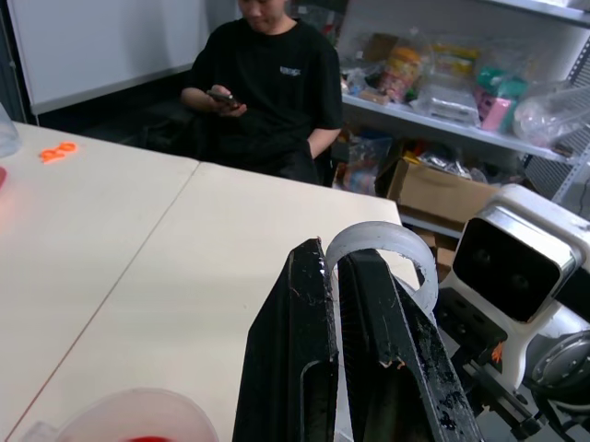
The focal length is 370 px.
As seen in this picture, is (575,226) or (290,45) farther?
(290,45)

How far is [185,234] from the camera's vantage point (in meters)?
0.52

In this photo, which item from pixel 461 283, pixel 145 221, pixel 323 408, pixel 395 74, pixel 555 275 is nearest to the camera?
pixel 323 408

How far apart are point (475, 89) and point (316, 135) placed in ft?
2.75

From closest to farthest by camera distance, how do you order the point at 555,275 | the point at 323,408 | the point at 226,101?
the point at 323,408, the point at 555,275, the point at 226,101

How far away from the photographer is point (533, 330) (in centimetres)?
17.0

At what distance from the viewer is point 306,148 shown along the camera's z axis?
45.21 inches

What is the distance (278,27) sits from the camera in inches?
42.66

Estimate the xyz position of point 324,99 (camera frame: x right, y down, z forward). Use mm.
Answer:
(102, -395, 1173)

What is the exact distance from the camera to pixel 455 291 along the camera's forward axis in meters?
0.19

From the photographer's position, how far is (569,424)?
0.27m

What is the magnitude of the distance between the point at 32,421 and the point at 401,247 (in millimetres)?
346

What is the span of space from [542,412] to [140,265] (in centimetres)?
42.8

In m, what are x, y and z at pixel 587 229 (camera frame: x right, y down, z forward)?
(0.113, 0.003, 0.139)

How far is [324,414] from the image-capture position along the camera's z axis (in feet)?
0.21

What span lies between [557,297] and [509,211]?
0.130ft

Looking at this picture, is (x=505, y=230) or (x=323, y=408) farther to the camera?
(x=505, y=230)

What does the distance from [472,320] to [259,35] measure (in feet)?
3.70

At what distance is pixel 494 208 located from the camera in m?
0.15

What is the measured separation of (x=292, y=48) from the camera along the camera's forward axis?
1.11 m

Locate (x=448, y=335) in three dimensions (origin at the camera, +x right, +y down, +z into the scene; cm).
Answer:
(8.1, 5.9, 18.9)

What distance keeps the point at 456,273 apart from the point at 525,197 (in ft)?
0.15
